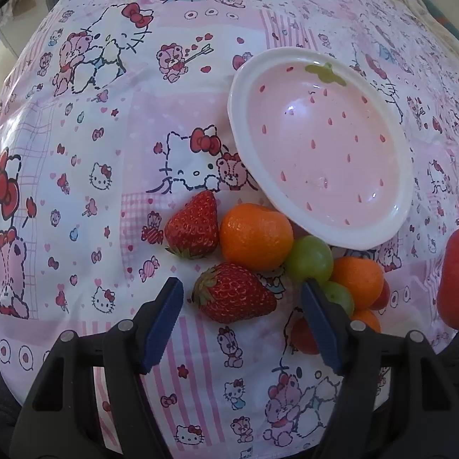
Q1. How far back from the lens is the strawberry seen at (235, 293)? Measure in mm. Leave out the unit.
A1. 105

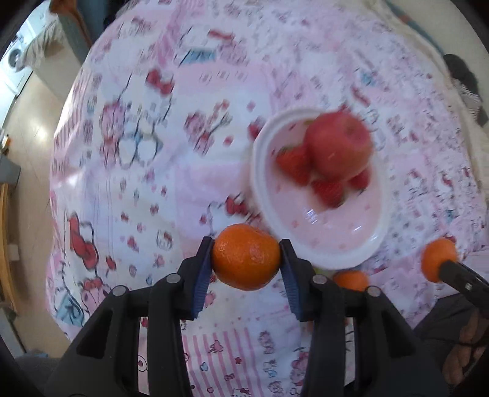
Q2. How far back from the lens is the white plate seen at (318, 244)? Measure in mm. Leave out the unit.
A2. 187

